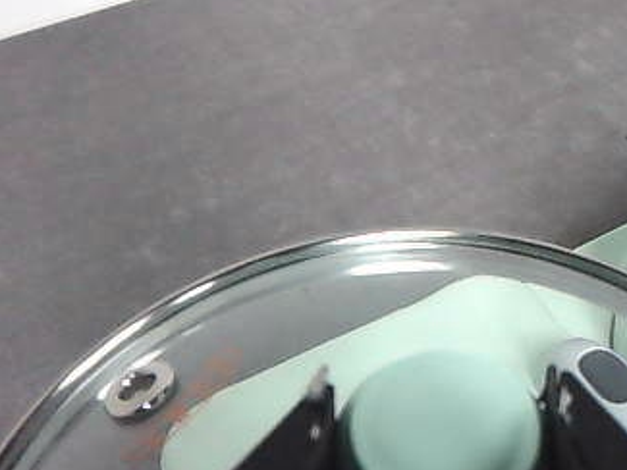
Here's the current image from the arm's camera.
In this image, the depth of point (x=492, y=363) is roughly 119 mm.
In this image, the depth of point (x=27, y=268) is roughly 501 mm.
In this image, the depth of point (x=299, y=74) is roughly 588 mm.
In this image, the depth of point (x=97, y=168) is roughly 545 mm.
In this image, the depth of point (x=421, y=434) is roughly 112 mm.
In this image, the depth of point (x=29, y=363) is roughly 462 mm.
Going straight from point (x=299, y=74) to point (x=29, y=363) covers 248 mm.
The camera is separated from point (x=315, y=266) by 190 mm.
